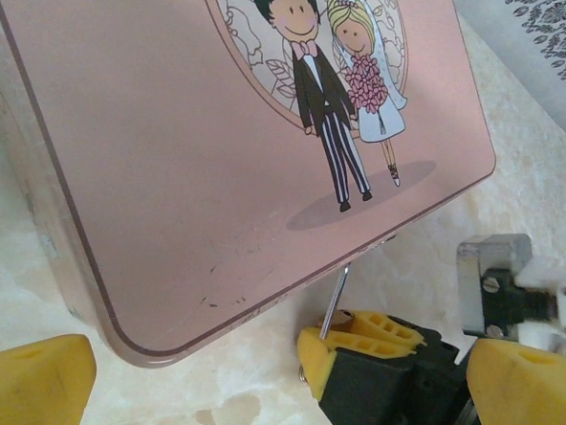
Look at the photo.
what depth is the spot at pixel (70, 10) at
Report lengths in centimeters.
9.7 cm
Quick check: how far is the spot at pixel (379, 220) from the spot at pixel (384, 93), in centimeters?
6.1 cm
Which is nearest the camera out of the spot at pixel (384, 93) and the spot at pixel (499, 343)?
the spot at pixel (499, 343)
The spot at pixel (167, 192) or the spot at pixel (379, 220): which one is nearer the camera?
the spot at pixel (167, 192)
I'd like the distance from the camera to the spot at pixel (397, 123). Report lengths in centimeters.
17.9 cm
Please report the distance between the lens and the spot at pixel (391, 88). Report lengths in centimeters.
17.9 cm
